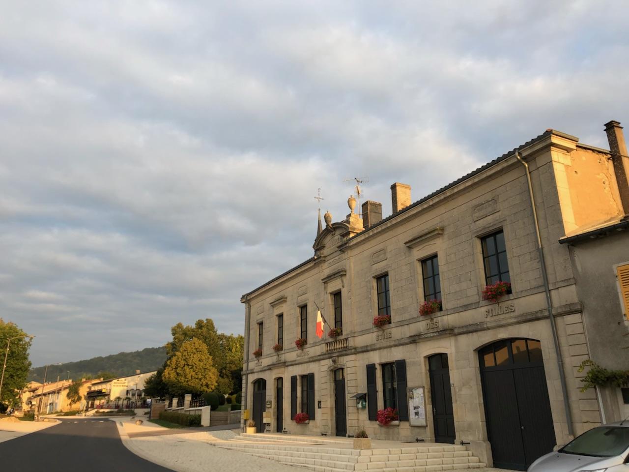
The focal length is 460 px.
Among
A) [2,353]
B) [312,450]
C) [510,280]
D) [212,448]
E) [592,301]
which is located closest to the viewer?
[592,301]

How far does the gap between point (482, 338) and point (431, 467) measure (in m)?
4.06

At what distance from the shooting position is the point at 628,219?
11062 mm

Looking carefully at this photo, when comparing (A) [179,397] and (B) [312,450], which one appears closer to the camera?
(B) [312,450]

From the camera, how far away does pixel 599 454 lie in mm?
7543

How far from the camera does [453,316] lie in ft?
51.0

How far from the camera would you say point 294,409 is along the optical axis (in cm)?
2559

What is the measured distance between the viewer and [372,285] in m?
20.1

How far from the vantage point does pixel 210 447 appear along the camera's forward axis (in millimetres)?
21625

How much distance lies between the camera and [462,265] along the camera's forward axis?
15.5 metres

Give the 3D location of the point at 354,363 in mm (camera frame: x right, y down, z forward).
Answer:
(1756, 5569, 20344)

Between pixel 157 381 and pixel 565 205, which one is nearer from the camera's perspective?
pixel 565 205

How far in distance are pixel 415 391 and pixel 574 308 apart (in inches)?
271

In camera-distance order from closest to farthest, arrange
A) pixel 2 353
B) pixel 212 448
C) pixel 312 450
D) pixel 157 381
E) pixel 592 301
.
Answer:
pixel 592 301 < pixel 312 450 < pixel 212 448 < pixel 2 353 < pixel 157 381

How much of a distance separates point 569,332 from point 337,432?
1296 centimetres

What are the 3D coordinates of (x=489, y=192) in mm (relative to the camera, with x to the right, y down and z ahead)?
(5611, -1397, 14906)

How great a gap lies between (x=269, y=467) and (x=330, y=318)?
892 cm

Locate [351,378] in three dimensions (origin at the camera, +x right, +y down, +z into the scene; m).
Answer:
(1.61, 6.24, 20.36)

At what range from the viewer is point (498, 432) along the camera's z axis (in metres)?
13.7

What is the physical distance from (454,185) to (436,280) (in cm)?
351

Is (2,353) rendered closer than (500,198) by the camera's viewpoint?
No

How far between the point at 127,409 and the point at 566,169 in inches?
3254

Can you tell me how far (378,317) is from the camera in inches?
749
